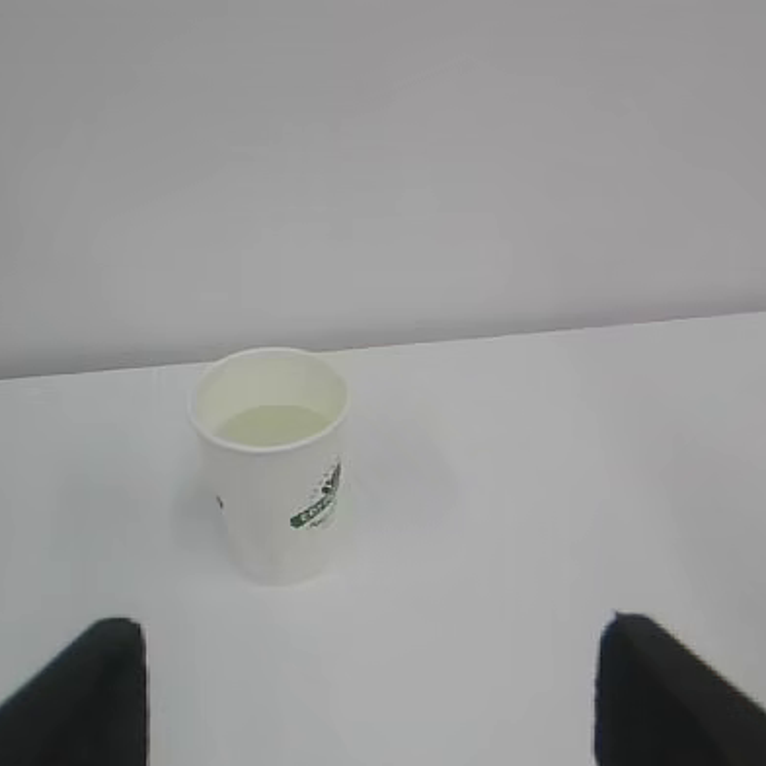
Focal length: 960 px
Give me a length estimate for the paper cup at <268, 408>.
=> 12.7cm.
